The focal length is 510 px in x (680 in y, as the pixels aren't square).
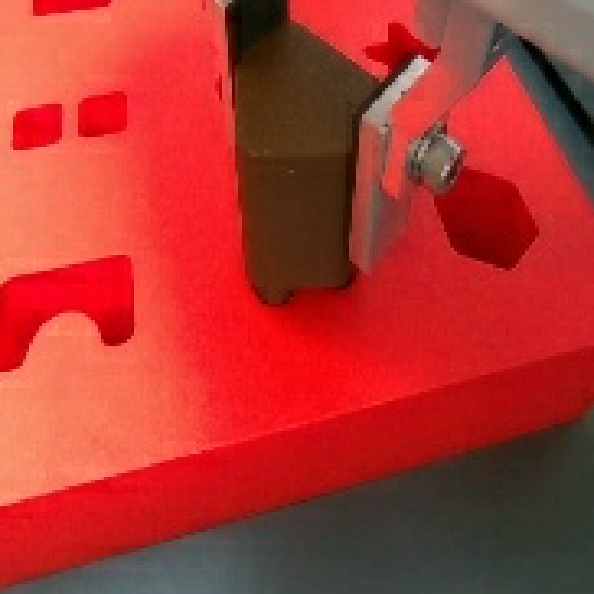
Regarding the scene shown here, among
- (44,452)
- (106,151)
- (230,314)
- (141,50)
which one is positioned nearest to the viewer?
(44,452)

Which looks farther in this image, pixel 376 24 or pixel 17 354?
pixel 376 24

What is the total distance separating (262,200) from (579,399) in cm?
13.6

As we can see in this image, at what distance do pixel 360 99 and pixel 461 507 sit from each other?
0.392 ft

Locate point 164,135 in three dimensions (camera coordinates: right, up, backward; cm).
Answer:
(-5.0, 4.6, -19.0)

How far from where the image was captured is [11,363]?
0.161m

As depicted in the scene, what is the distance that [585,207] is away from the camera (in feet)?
0.607

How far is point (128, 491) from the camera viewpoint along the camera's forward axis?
14.1 centimetres

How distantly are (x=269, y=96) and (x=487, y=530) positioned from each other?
137mm

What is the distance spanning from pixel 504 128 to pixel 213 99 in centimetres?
11.6

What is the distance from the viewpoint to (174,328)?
153mm

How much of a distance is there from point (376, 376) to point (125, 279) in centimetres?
8.7

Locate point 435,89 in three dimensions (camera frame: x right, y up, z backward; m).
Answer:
(0.027, 0.030, -0.099)

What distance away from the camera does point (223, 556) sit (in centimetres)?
17.4

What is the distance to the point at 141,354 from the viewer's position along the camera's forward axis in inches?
5.88

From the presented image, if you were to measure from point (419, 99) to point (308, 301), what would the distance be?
0.069 meters

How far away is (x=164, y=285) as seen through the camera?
16.0 cm

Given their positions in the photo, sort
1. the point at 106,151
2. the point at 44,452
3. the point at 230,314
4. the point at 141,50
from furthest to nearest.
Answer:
the point at 141,50
the point at 106,151
the point at 230,314
the point at 44,452

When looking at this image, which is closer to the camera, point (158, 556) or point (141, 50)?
point (158, 556)

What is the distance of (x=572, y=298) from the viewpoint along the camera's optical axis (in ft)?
0.547

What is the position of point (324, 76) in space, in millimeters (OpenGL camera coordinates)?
(7, 43, -131)

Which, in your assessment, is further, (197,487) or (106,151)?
(106,151)

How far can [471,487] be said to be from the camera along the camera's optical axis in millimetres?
189
